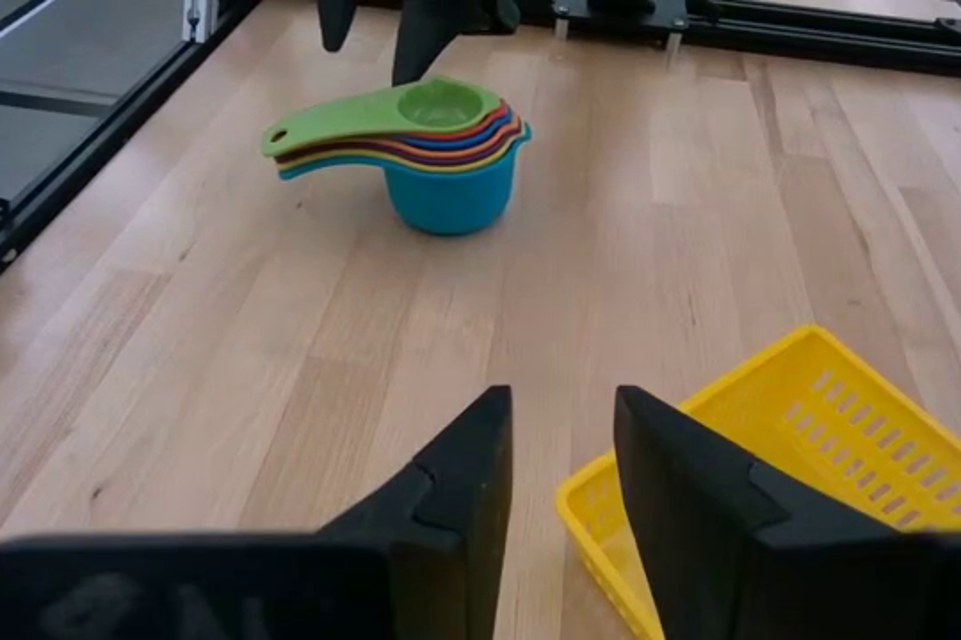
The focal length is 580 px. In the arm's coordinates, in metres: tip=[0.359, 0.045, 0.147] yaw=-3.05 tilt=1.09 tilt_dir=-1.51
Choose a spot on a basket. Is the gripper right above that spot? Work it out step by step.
Basket: pixel (814, 445)
Where the gripper would land: (526, 625)
Offset right in the image ≈ 0.136 m
Offset up in the image ≈ 0.077 m
Image right, in the arm's axes = (cos(yaw), sin(yaw)) = (cos(-3.05), sin(-3.05)) = (-0.996, -0.091)
Image up, in the arm's axes = (-sin(yaw), cos(yaw)) = (0.091, -0.996)
Move = offset right · image right + offset up · image up = 0.136 · (-0.996, -0.091) + 0.077 · (0.091, -0.996) = (-0.128, -0.089) m
Target = tip + move = (0.359, 0.045) + (-0.128, -0.089) = (0.231, -0.044) m
Length of the move = √((-0.128)² + (-0.089)²) = 0.156 m
Lined up (within 0.02 m)? 0.156 ≥ 0.02, so no
